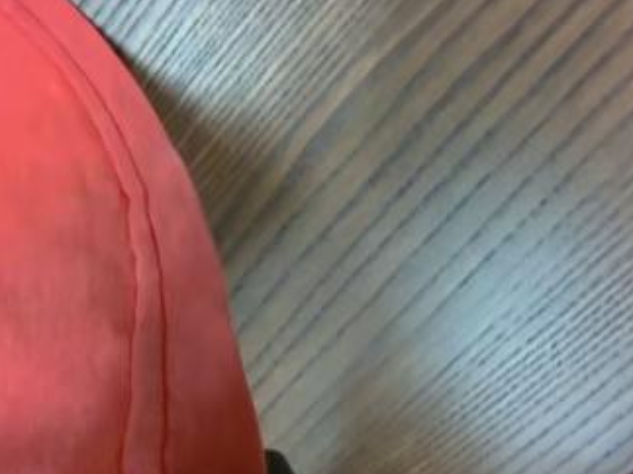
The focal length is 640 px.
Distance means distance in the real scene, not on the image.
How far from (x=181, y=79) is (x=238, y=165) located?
0.116 feet

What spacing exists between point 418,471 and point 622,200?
13.1 centimetres

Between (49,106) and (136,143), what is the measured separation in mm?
31

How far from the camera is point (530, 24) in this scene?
21.3 centimetres

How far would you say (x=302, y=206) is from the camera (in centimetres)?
23.0

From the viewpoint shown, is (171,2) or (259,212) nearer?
(171,2)

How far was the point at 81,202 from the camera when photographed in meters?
0.212

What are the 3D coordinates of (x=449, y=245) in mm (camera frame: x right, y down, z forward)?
(47, 3, 237)

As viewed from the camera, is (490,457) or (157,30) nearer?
(157,30)

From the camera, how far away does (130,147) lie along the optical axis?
0.210 metres

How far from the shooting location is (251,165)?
0.225 m

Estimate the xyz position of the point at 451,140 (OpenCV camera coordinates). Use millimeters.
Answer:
(45, -33, 225)

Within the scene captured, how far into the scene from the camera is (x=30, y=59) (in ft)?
0.665

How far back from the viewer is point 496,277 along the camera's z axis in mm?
242

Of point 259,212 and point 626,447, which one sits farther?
point 626,447

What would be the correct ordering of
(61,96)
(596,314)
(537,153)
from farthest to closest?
(596,314) → (537,153) → (61,96)

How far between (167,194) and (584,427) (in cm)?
18.7

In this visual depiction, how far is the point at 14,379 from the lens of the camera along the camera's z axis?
0.224 m

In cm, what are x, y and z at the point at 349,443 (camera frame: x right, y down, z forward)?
(1.3, 8.5, 26.4)

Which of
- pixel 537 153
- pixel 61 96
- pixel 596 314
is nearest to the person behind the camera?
pixel 61 96

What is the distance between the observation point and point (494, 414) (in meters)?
0.261

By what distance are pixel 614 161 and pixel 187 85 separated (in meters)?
0.147

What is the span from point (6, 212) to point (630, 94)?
0.699 ft
